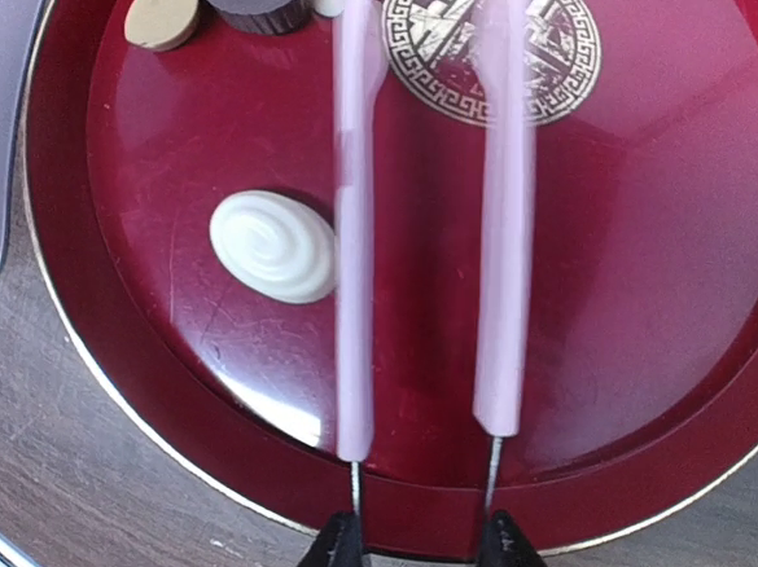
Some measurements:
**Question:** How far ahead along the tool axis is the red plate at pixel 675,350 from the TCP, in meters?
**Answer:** I'd say 0.042 meters.

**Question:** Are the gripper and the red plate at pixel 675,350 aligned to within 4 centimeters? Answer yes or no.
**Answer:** no

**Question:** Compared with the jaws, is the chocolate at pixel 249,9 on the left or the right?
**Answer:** Hmm, left.

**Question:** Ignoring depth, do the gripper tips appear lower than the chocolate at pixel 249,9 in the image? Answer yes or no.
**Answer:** Yes.

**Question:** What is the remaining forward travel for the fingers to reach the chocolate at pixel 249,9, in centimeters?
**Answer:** Approximately 6.1 centimeters.

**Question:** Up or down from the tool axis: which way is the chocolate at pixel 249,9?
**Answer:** You'd move up.

